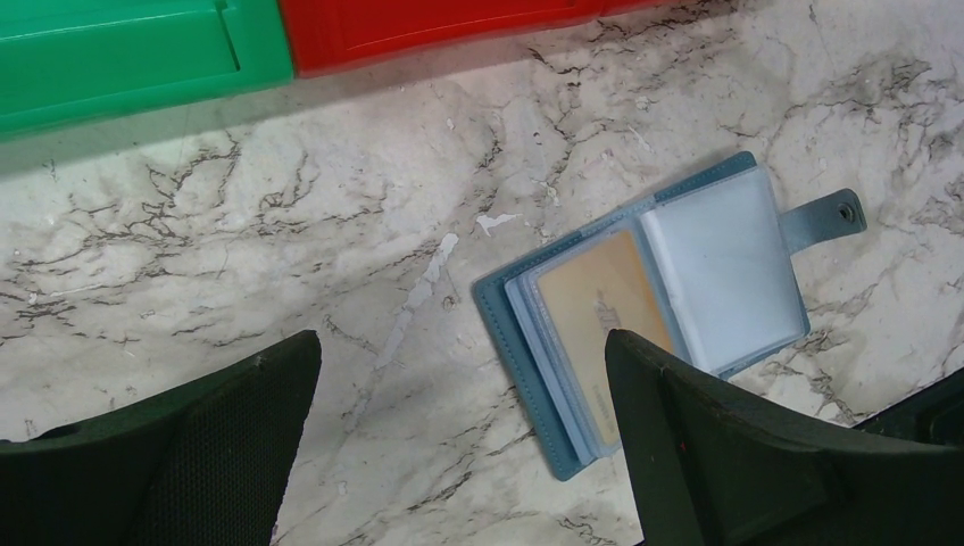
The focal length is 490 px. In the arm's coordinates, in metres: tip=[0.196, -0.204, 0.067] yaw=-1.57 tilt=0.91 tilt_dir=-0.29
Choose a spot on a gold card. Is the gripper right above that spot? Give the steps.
Gold card: at (597, 295)
Where the gripper would land: (418, 322)
Gap right in the image ≈ 0.078 m
Gap up in the image ≈ 0.010 m
Image right, in the arm's axes = (cos(yaw), sin(yaw)) = (cos(-1.57), sin(-1.57)) = (0.001, -1.000)
Image up, in the arm's axes = (-sin(yaw), cos(yaw)) = (1.000, 0.001)
Move = gap right * image right + gap up * image up = 0.078 * (0.001, -1.000) + 0.010 * (1.000, 0.001) = (0.010, -0.078) m
Target = tip + move = (0.196, -0.204) + (0.010, -0.078) = (0.206, -0.282) m
Distance to move = sqrt(0.010^2 + (-0.078)^2) = 0.079 m
Lined up (within 0.02 m)? 0.079 >= 0.02, so no
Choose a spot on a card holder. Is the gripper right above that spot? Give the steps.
Card holder: at (643, 273)
Where the gripper would land: (418, 322)
Gap right in the image ≈ 0.105 m
Gap up in the image ≈ 0.020 m
Image right, in the arm's axes = (cos(yaw), sin(yaw)) = (cos(-1.57), sin(-1.57)) = (0.001, -1.000)
Image up, in the arm's axes = (-sin(yaw), cos(yaw)) = (1.000, 0.001)
Move = gap right * image right + gap up * image up = 0.105 * (0.001, -1.000) + 0.020 * (1.000, 0.001) = (0.020, -0.105) m
Target = tip + move = (0.196, -0.204) + (0.020, -0.105) = (0.216, -0.309) m
Distance to move = sqrt(0.020^2 + (-0.105)^2) = 0.107 m
Lined up (within 0.02 m)? 0.107 >= 0.02, so no
